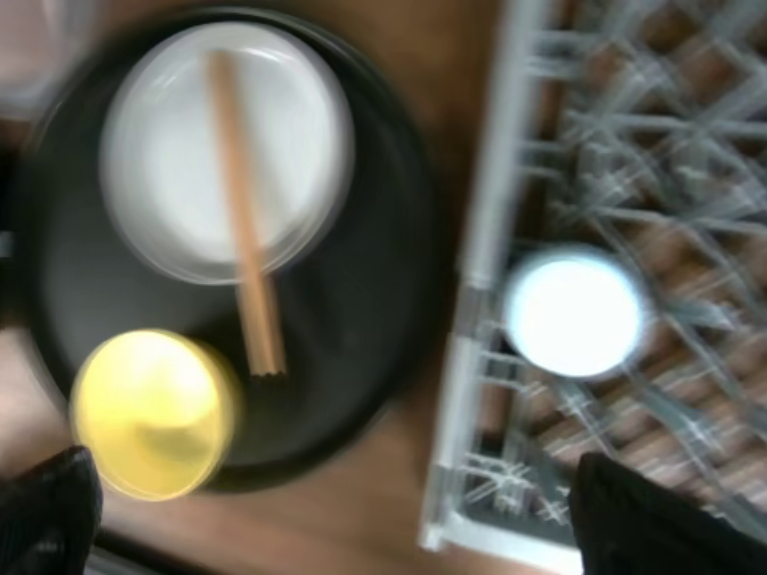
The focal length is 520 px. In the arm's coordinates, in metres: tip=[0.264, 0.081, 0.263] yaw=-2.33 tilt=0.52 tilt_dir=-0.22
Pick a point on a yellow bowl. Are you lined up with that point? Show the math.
Yellow bowl: at (154, 400)
Spot straight below the gripper: (446, 343)
Offset right in the picture ≈ -0.227 m
Offset up in the picture ≈ -0.051 m
Picture right, in the arm's axes = (cos(yaw), sin(yaw)) = (cos(-2.33), sin(-2.33)) = (-0.688, -0.725)
Picture up, in the arm's axes = (-sin(yaw), cos(yaw)) = (0.725, -0.688)
Move = offset right * picture right + offset up * picture up = -0.227 * (-0.688, -0.725) + (-0.051) * (0.725, -0.688) = (0.119, 0.200) m
Goal = tip + move = (0.264, 0.081) + (0.119, 0.200) = (0.383, 0.281) m
Length of the move = sqrt(0.119^2 + 0.200^2) = 0.233 m
Lined up (within 0.02 m)? 0.233 >= 0.02, so no
